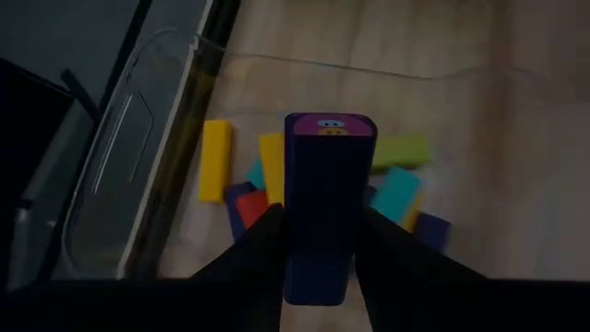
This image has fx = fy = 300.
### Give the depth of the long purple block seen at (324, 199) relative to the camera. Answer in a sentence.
From where the picture was taken, the long purple block seen at (324, 199) is about 3.5 in away.

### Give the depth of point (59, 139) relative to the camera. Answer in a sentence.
From where the picture was taken, point (59, 139) is about 55.3 in away.

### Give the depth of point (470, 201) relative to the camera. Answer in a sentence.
From where the picture was taken, point (470, 201) is about 9.2 in away.

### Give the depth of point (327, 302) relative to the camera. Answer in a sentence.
From where the picture was taken, point (327, 302) is about 4.5 in away.

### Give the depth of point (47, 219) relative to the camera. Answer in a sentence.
From where the picture was taken, point (47, 219) is about 52.6 in away.

